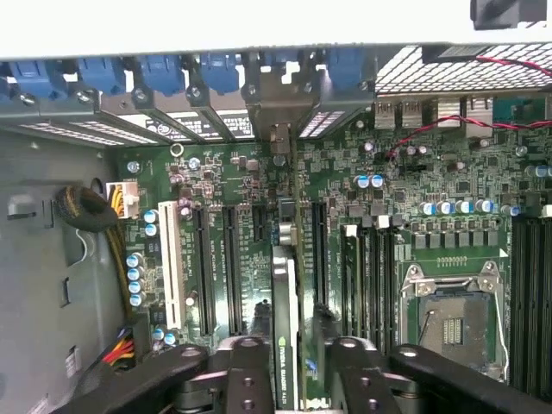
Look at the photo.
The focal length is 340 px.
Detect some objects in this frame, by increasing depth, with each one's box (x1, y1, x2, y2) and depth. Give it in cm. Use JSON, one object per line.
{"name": "blue plastic latch", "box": [327, 47, 367, 91], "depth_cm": 10.8}
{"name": "blue plastic latch", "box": [137, 55, 185, 97], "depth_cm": 10.9}
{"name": "blue plastic latch", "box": [78, 58, 126, 96], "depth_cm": 11.0}
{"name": "blue plastic latch", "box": [9, 60, 67, 100], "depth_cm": 11.0}
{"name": "blue plastic latch", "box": [200, 53, 239, 94], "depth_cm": 11.1}
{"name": "white expansion slot", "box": [158, 201, 185, 329], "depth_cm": 22.4}
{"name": "blue capacitor", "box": [370, 174, 384, 188], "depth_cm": 22.8}
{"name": "blue capacitor", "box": [354, 175, 370, 189], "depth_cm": 22.8}
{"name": "blue capacitor", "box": [126, 253, 143, 267], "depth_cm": 22.9}
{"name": "black memory slot", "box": [192, 208, 216, 336], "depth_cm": 23.1}
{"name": "black memory slot", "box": [311, 202, 329, 304], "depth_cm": 23.2}
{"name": "black memory slot", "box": [223, 207, 243, 336], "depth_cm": 23.4}
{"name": "green motherboard", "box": [118, 114, 552, 409], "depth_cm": 23.6}
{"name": "black memory slot", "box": [367, 228, 382, 349], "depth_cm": 23.9}
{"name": "black memory slot", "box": [524, 220, 543, 395], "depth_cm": 24.3}
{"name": "black memory slot", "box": [510, 217, 528, 391], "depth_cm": 24.8}

